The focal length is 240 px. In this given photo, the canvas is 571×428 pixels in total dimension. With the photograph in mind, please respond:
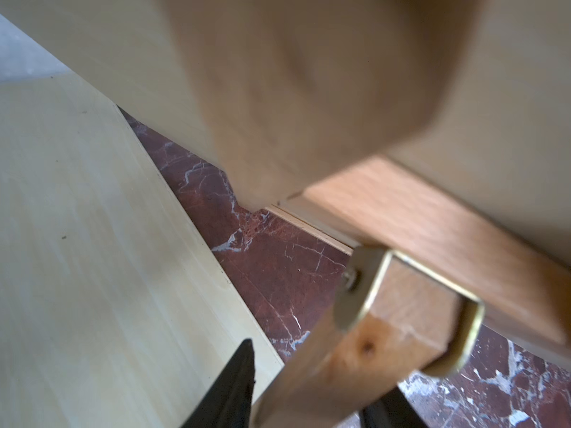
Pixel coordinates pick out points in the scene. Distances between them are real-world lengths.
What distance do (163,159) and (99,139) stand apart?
6.0cm

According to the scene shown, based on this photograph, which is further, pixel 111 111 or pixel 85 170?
pixel 111 111

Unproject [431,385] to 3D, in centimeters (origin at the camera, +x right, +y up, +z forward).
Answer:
(15.6, -17.1, 24.3)

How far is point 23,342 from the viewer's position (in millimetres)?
190

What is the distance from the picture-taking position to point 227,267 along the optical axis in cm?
25.2

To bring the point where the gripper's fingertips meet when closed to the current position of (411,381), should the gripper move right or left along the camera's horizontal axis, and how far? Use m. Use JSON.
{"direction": "right", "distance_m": 0.124}

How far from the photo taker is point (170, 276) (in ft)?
0.76

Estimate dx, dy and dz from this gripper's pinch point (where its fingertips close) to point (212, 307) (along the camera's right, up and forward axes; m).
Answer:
(-0.074, -0.031, 0.133)

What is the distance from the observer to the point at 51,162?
245 millimetres

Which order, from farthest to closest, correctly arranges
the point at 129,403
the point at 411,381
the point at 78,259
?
1. the point at 411,381
2. the point at 78,259
3. the point at 129,403

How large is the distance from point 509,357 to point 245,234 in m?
0.34

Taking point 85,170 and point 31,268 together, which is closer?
point 31,268

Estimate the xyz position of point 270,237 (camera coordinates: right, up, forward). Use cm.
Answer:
(-1.6, -2.4, 27.0)

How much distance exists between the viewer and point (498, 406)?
24.6cm

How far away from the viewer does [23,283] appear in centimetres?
20.4

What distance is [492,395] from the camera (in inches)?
9.80

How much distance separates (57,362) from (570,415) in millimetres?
517

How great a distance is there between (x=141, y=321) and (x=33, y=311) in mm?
73

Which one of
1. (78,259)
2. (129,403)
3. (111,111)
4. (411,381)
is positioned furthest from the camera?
(111,111)

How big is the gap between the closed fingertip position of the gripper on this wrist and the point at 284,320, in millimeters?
157

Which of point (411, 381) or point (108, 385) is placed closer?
point (108, 385)

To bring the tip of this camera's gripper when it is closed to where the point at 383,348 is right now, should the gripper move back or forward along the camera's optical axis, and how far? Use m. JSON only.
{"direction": "back", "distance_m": 0.042}

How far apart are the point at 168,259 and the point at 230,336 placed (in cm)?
8.9

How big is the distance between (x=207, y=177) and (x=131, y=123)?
4.05 inches

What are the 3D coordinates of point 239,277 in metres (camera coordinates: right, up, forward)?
(-0.045, -0.061, 0.251)

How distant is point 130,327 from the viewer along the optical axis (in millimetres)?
208

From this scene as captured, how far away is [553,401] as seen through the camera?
257 millimetres
